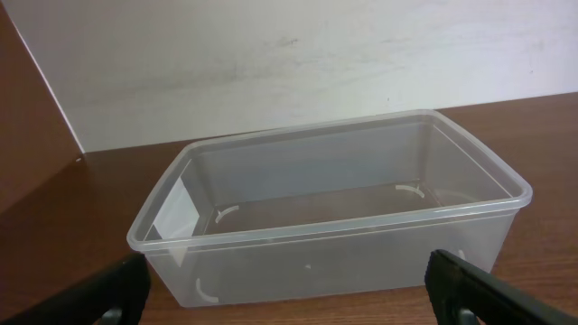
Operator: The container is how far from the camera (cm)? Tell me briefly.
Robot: The range from the camera to the container is 38.1cm.
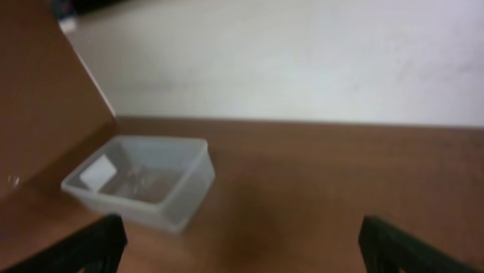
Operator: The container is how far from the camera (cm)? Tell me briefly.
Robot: The range from the camera to the container is 65.9cm.
